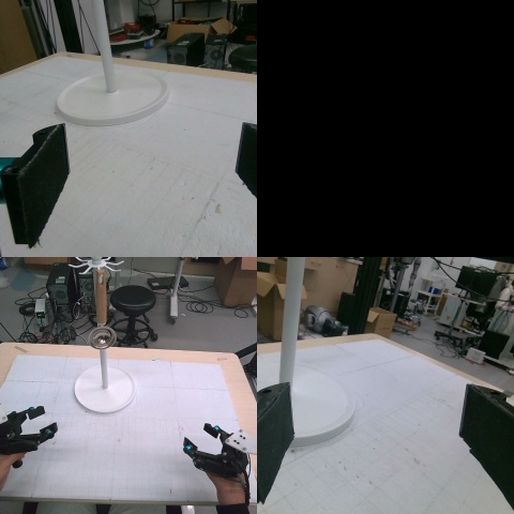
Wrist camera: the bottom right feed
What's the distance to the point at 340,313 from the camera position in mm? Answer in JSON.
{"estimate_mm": 3160}

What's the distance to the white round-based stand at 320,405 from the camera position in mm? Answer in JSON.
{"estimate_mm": 324}

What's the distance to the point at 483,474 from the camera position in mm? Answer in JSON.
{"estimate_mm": 316}

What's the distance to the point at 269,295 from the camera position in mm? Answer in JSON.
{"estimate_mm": 1922}

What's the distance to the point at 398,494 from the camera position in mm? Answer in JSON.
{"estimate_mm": 245}

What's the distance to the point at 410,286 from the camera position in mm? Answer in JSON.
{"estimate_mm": 3760}

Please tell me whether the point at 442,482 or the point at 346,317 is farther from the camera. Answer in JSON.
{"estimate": "point at 346,317"}

